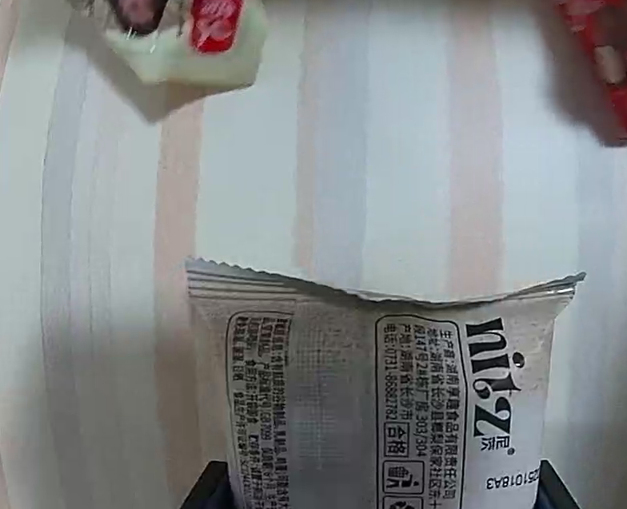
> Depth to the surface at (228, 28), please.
113 mm
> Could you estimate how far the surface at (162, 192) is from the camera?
121 mm
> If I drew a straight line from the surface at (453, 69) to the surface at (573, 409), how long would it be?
91 mm
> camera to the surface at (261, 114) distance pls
119 mm
